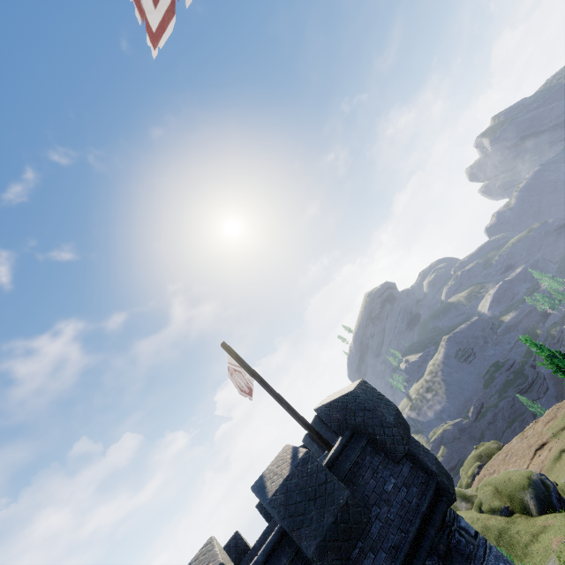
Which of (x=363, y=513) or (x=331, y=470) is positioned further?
(x=331, y=470)

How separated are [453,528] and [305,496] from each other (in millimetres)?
3712

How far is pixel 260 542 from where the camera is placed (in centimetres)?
1312

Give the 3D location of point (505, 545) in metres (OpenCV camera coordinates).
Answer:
(24.18, 28.49, 30.64)

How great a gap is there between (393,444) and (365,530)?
1.85m

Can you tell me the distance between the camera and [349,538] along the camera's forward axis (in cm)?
567

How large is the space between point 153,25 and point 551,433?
70.3m

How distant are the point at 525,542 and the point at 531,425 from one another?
112ft

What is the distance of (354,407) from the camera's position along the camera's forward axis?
7.39 meters

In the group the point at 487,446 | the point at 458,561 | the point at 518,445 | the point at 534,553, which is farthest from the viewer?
the point at 487,446

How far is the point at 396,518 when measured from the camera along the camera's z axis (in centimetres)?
620

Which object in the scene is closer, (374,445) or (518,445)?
(374,445)

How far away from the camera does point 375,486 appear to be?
6547 millimetres

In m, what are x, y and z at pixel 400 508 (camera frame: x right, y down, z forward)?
(2.64, 5.05, 6.32)

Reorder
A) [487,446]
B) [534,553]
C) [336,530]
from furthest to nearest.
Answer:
[487,446]
[534,553]
[336,530]

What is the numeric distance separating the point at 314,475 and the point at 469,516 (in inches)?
1882

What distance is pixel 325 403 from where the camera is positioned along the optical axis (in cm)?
778

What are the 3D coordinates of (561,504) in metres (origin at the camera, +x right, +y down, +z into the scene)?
(29.64, 23.55, 29.97)

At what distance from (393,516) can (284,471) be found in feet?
8.36

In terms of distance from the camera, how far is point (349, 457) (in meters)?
6.86

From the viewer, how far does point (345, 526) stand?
574cm

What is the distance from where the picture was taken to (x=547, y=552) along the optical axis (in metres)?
25.5

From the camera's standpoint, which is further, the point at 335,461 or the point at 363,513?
the point at 335,461
